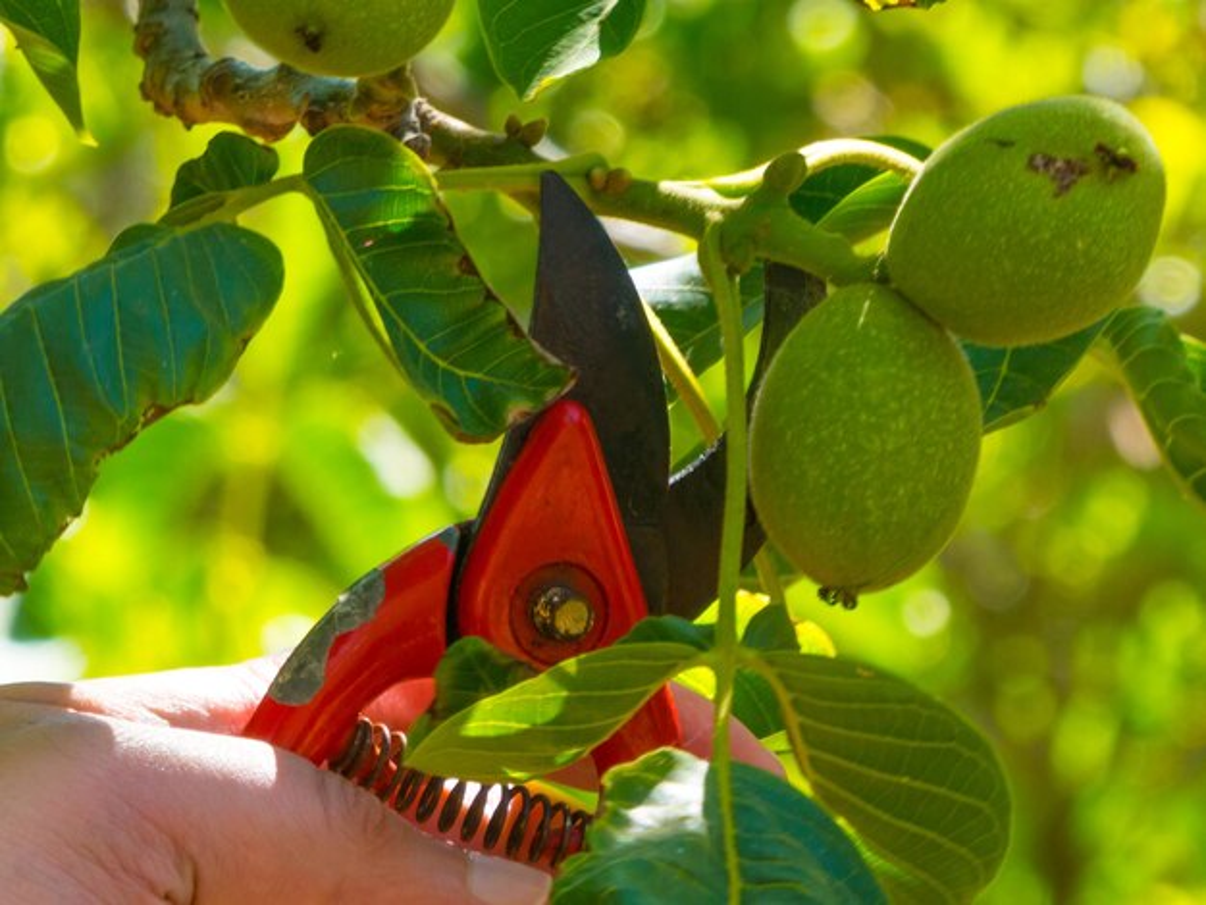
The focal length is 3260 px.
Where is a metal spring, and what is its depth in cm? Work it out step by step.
Position in the image: (449, 801)
Edge pixels: (341, 753), (580, 848)
Size in the image = √((580 − 341)² + (848 − 753)²) = 257 px
Real size ≈ 4.1 cm
Distance from the camera = focal length × real size ÷ size in the image = 3260 × 4.1 ÷ 257 = 52.0 cm
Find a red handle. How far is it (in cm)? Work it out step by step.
Position in the image: (361, 651)
Edge pixels: (274, 744), (459, 530)
Size in the image = √((459 − 274)² + (744 − 530)²) = 283 px
Real size ≈ 4.4 cm
Distance from the camera = focal length × real size ÷ size in the image = 3260 × 4.4 ÷ 283 = 50.7 cm
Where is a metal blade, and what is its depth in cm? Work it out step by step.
Position in the image: (605, 370)
Edge pixels: (555, 174), (659, 609)
Size in the image = √((659 − 555)² + (609 − 174)²) = 447 px
Real size ≈ 7.0 cm
Distance from the camera = focal length × real size ÷ size in the image = 3260 × 7.0 ÷ 447 = 51.1 cm
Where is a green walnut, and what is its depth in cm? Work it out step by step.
Position in the image: (862, 441)
Edge pixels: (846, 603), (881, 287)
Size in the image = √((881 − 846)² + (603 − 287)²) = 318 px
Real size ≈ 4.6 cm
Distance from the camera = focal length × real size ÷ size in the image = 3260 × 4.6 ÷ 318 = 47.2 cm
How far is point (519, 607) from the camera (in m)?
0.513
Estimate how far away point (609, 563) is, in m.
0.514
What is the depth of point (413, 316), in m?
0.497
